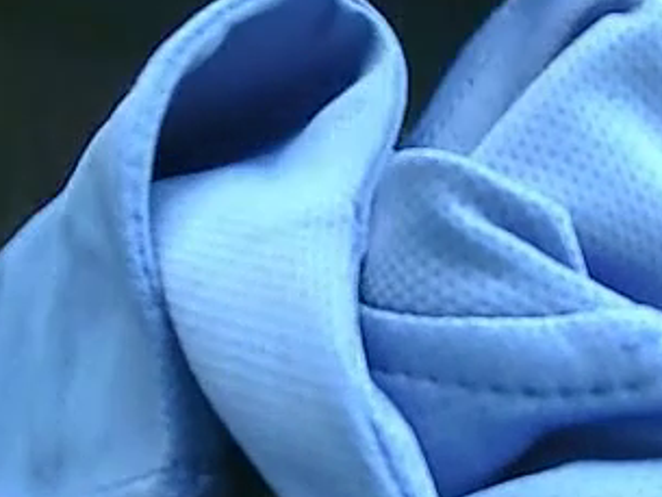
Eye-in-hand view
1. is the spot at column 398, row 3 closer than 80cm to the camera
Yep.
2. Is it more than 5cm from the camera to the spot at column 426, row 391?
Yep.
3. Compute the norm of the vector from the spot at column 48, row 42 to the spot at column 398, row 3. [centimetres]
15.0cm.
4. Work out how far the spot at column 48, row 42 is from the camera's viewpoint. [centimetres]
43.9cm.
